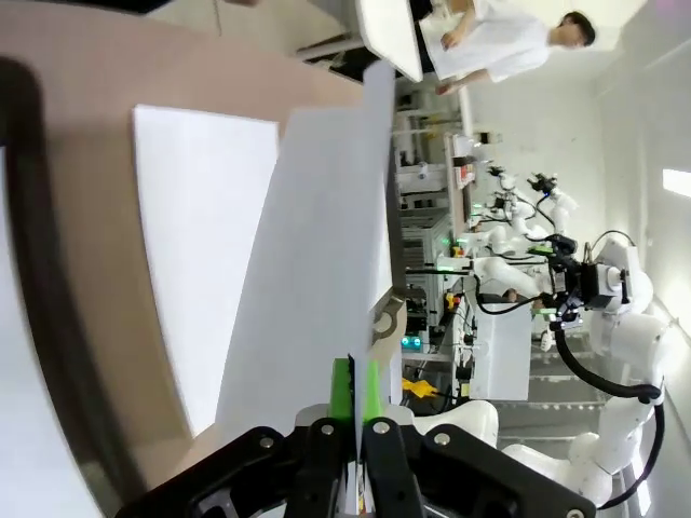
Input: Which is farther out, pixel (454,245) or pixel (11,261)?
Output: pixel (454,245)
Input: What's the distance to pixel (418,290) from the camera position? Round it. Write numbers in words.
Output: two hundred sixty-seven centimetres
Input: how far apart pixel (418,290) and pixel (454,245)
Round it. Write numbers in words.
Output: forty centimetres
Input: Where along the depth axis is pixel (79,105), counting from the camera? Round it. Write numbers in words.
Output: twenty-two centimetres
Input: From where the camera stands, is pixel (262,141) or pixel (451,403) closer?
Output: pixel (262,141)
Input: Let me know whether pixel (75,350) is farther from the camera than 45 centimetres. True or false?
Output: false
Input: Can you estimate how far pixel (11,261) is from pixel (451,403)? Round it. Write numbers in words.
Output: two hundred sixty-two centimetres
